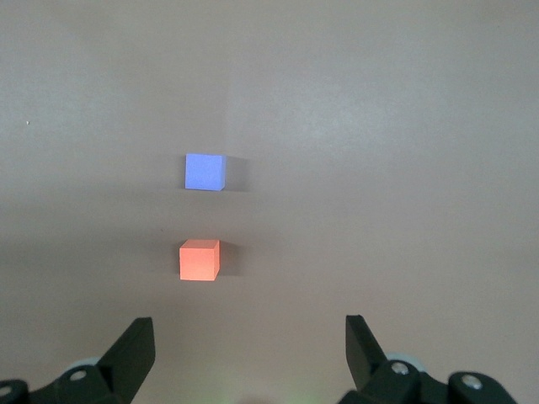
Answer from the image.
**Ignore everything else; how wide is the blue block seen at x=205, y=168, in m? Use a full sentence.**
In reality, the blue block seen at x=205, y=168 is 0.068 metres wide.

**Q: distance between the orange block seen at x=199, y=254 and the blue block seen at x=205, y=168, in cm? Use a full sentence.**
The direct distance between the orange block seen at x=199, y=254 and the blue block seen at x=205, y=168 works out to 15.5 centimetres.

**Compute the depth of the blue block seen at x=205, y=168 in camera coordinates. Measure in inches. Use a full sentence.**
The range from the camera to the blue block seen at x=205, y=168 is 22.0 inches.

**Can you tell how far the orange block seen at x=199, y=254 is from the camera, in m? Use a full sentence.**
The depth of the orange block seen at x=199, y=254 is 0.585 metres.

